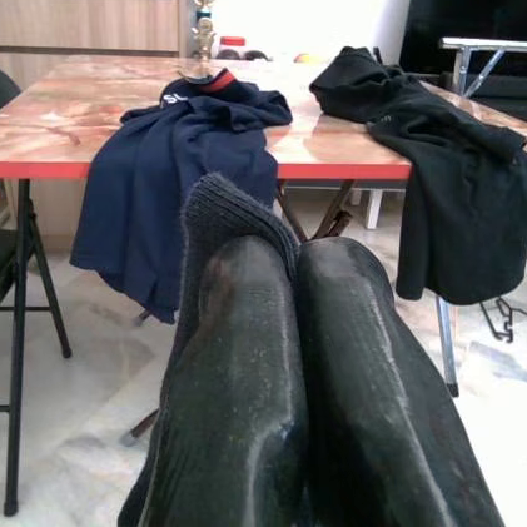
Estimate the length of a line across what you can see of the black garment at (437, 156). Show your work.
Real span ~ 36.5 cm
Opposite edges: (400, 69), (496, 296)
Span in pixels = sqrt((496 - 400)**2 + (296 - 69)**2) = 246 px
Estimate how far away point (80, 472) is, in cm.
98.1
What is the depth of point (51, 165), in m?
0.574
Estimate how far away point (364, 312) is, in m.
0.069
